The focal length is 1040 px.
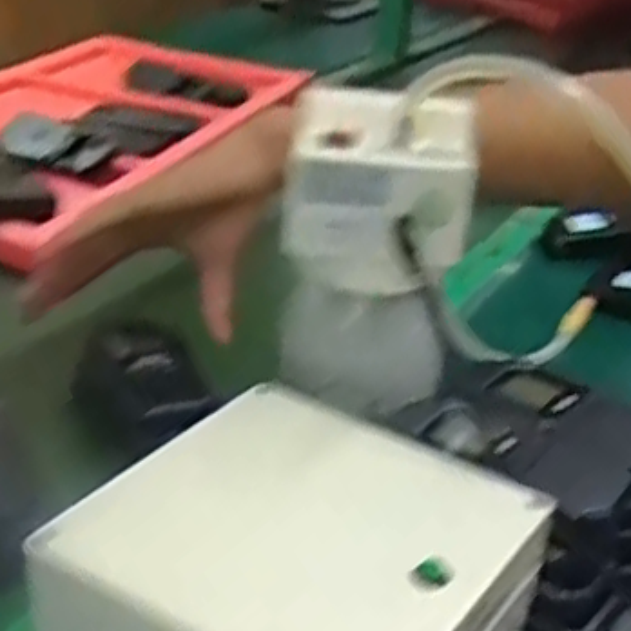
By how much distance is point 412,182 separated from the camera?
1.547 feet

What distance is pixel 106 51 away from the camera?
4.173 ft

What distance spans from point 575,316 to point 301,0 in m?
1.060

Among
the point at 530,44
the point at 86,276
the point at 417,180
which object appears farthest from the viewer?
the point at 530,44

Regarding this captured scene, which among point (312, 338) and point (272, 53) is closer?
point (312, 338)

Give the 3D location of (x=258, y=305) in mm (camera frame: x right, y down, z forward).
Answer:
(-38, -6, 690)

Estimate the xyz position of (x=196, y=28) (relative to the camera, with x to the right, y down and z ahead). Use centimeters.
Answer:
(-18.7, -44.8, 170.6)

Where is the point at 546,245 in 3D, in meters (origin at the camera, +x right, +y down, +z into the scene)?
(0.209, -0.061, 0.958)

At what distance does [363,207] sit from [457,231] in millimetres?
44

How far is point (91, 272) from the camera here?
670 millimetres

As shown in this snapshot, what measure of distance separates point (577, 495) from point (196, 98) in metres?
0.805

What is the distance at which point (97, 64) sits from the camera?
1218 mm

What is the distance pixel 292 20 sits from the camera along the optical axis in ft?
5.753

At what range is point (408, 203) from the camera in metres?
0.477

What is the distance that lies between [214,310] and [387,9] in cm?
86.3

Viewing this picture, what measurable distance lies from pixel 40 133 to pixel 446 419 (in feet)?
2.013

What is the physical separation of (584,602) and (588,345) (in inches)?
17.28

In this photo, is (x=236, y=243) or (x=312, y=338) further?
(x=236, y=243)

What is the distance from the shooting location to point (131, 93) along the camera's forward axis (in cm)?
116.3

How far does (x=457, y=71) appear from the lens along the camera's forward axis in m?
0.469

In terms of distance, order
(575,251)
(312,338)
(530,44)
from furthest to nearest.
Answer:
(530,44) → (575,251) → (312,338)

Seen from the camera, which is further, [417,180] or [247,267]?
[247,267]

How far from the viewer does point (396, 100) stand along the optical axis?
1.592ft
